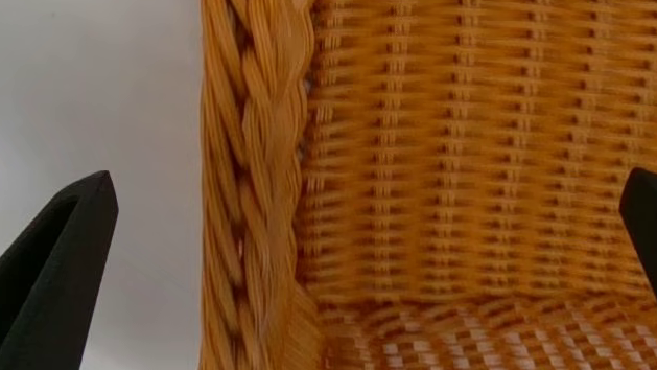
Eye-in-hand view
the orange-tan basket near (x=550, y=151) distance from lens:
22.8 cm
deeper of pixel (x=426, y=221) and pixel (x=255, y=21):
pixel (x=426, y=221)
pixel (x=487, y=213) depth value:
23.0 cm
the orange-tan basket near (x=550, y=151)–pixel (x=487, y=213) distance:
3.0 cm
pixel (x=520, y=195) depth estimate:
23.0 cm
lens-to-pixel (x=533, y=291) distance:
23.9 cm
